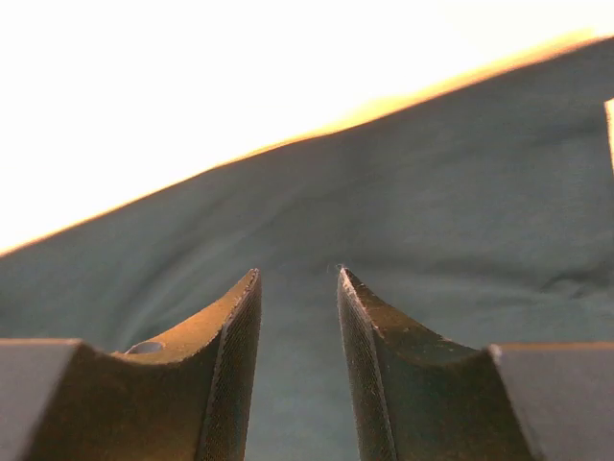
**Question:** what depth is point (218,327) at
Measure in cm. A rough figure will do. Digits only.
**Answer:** 9

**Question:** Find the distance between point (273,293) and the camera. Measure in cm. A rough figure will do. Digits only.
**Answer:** 27

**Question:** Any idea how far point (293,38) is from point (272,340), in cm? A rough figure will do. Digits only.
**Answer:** 21

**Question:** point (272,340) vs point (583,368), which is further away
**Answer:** point (272,340)

